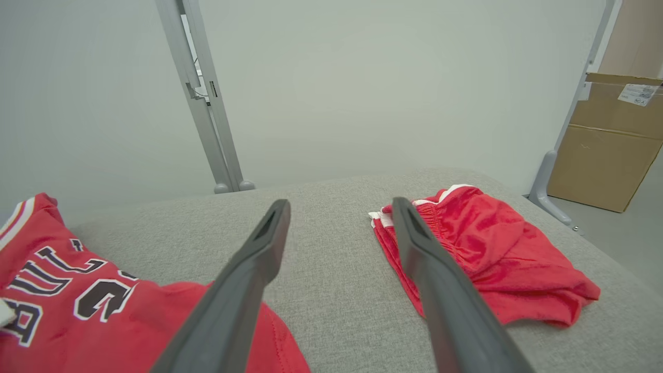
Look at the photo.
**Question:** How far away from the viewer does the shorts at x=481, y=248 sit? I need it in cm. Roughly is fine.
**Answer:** 22

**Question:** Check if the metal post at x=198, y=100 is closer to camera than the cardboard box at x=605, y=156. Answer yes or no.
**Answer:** yes

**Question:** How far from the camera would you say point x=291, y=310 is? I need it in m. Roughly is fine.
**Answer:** 0.22

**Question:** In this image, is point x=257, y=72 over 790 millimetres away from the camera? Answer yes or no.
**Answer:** no

